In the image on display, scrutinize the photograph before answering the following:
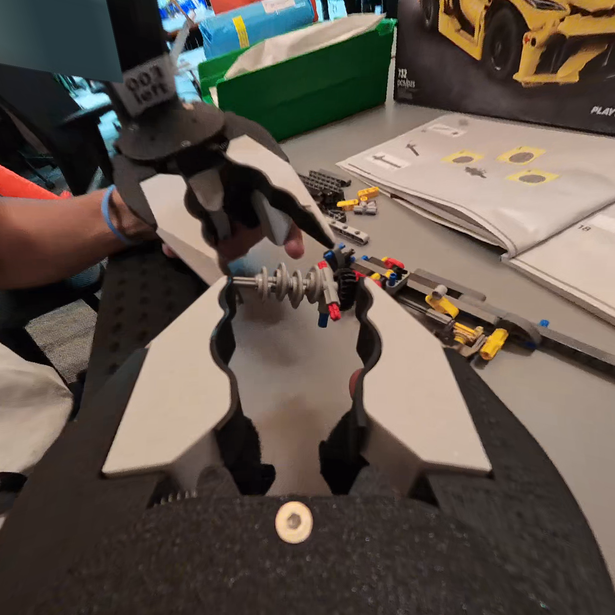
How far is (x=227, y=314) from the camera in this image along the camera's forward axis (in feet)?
0.346

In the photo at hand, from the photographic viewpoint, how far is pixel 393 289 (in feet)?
0.725

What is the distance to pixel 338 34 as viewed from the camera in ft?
1.468

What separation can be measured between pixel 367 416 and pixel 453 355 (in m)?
0.036

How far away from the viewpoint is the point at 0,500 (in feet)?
0.545

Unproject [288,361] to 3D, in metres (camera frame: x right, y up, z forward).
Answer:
(-0.014, -0.040, 0.223)

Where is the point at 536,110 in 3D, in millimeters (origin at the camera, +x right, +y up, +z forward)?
(273, 234, 375)

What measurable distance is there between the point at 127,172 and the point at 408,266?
0.716 ft

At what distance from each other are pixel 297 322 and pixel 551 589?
0.208 metres

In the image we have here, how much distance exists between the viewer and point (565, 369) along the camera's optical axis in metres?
0.185

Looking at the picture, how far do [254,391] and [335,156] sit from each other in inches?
14.05

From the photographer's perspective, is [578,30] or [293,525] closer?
[293,525]

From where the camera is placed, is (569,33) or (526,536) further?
(569,33)

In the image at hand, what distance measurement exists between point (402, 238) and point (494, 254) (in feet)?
0.250

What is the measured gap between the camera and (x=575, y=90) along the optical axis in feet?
1.109

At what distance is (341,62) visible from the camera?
454 millimetres

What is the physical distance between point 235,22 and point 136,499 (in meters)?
1.303

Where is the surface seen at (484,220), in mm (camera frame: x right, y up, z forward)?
(143, 70, 253)

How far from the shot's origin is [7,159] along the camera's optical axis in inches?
99.76

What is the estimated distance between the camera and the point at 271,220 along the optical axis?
0.725 ft
